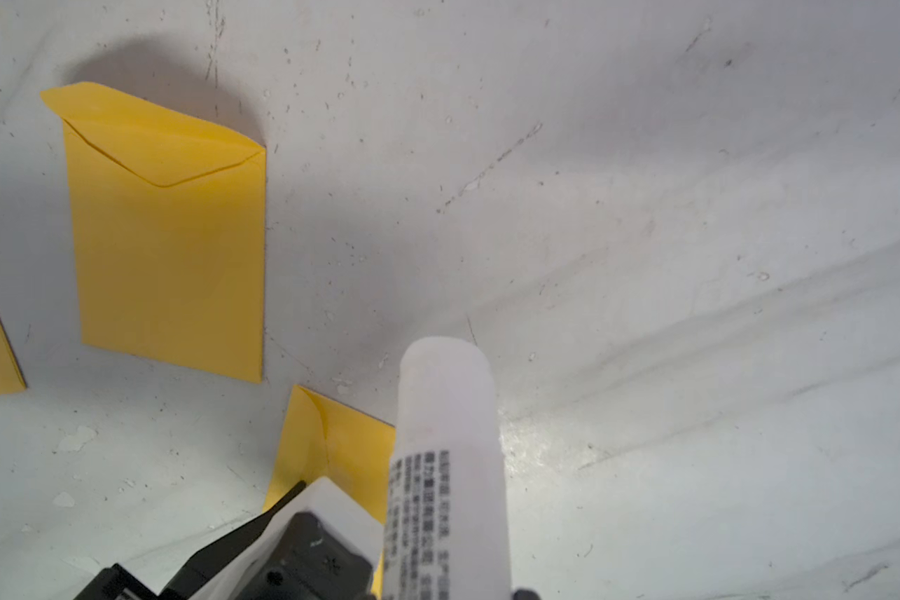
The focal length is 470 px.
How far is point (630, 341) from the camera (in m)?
0.210
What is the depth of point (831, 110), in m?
0.174
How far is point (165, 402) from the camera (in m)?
0.269
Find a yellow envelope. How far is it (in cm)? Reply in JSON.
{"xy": [167, 177], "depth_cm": 23.0}
